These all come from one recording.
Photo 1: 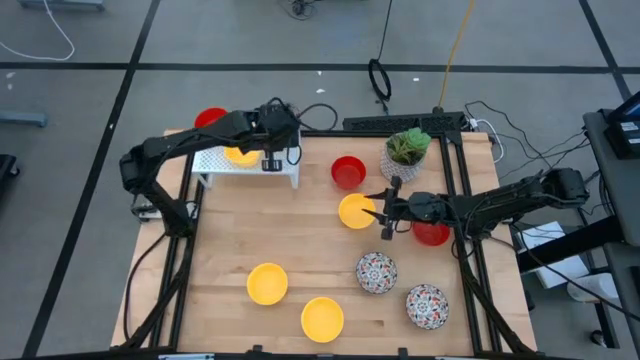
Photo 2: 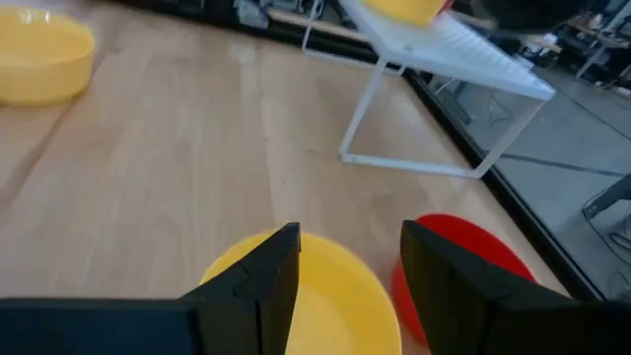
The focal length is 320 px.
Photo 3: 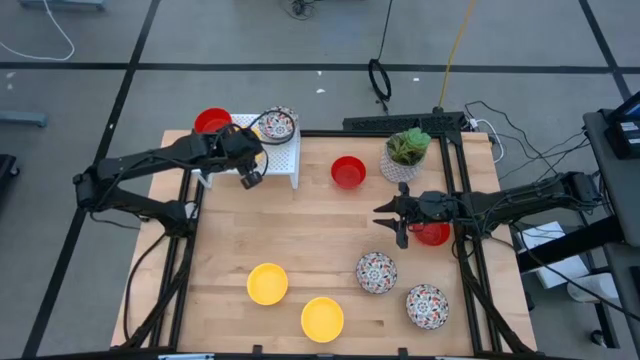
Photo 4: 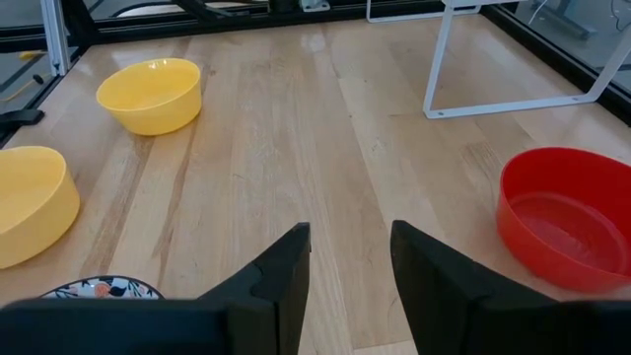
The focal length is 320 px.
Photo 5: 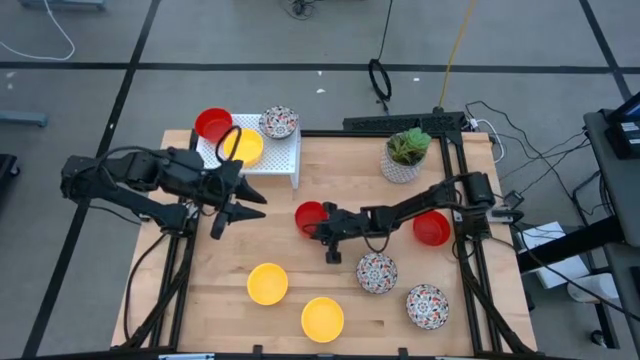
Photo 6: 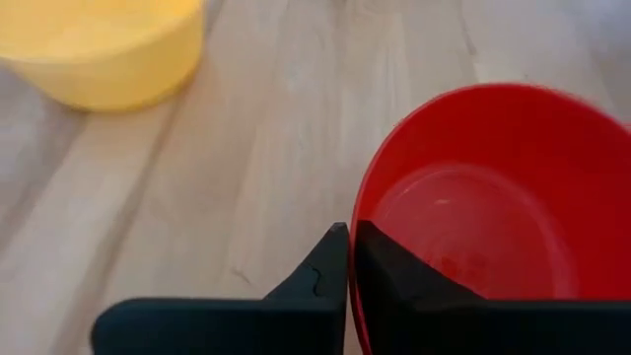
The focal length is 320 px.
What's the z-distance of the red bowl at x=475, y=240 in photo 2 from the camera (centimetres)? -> 28.5 centimetres
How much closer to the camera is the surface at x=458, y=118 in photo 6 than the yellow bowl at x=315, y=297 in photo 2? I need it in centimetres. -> 11.0 centimetres
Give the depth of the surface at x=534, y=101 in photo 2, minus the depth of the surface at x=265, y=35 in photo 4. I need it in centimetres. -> -20.1 centimetres
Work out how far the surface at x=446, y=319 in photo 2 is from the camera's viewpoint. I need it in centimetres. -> 7.4 centimetres
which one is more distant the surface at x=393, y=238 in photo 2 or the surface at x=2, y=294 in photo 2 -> the surface at x=393, y=238 in photo 2
